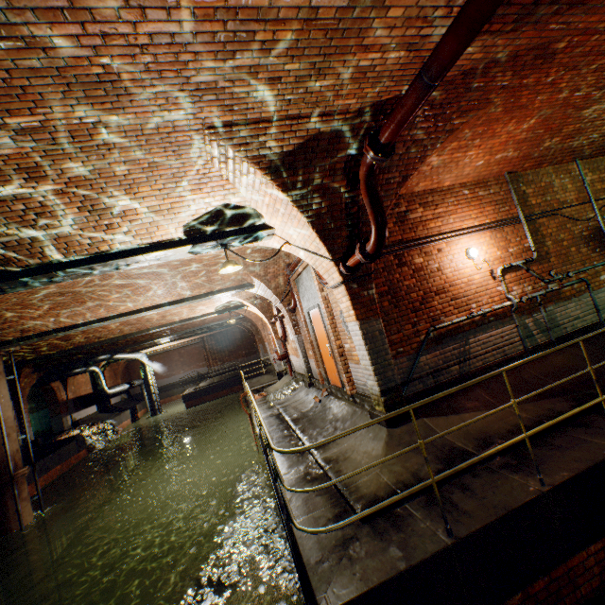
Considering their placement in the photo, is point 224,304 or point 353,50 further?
point 224,304

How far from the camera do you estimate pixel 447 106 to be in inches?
163

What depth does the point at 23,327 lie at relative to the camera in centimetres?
822

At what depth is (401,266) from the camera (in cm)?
592

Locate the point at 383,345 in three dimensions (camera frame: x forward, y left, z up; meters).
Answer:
(5.37, -1.43, -0.76)

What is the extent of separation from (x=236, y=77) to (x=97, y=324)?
9068 mm

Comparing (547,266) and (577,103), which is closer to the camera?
(577,103)

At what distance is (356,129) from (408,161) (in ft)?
4.04

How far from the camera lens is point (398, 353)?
5621mm

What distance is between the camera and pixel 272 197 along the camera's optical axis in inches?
179

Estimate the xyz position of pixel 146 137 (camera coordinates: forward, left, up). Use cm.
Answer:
(318, 164, 173)

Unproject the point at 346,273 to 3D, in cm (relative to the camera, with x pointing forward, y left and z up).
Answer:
(519, -75, 49)

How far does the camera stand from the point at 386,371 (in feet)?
17.4

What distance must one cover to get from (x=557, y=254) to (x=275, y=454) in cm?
769

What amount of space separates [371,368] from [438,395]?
82.8 inches

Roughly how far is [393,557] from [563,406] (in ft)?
12.1

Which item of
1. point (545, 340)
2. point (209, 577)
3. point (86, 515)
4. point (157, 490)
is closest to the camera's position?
point (545, 340)

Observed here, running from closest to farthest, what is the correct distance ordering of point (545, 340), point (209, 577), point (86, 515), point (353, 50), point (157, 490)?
point (353, 50) < point (545, 340) < point (209, 577) < point (86, 515) < point (157, 490)

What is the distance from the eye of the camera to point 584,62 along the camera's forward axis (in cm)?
409

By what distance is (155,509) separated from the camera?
1747 centimetres

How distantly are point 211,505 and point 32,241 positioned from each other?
17.1 metres

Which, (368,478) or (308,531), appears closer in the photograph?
(308,531)

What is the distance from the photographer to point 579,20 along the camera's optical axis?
3203 millimetres
